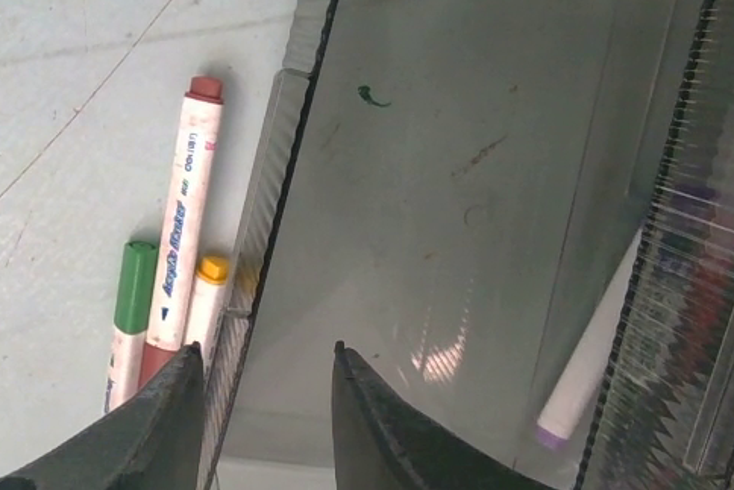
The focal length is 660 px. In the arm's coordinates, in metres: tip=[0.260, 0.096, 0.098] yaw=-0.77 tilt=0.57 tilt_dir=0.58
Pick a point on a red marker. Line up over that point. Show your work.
Red marker: at (203, 100)
Going straight down, the gripper lands at: (235, 255)
Offset right in the picture: about -0.009 m
Offset up in the picture: about 0.052 m
Picture right, in the arm's axes = (cos(yaw), sin(yaw)) = (cos(-0.77), sin(-0.77)) = (0.718, -0.696)
Picture up, in the arm's axes = (-sin(yaw), cos(yaw)) = (0.696, 0.718)
Move = offset right * picture right + offset up * picture up = -0.009 * (0.718, -0.696) + 0.052 * (0.696, 0.718) = (0.030, 0.044) m
New position = tip + move = (0.260, 0.096) + (0.030, 0.044) = (0.290, 0.140) m
Distance to move = sqrt(0.030^2 + 0.044^2) = 0.053 m
Already lined up (within 0.02 m)? 0.053 >= 0.02, so no
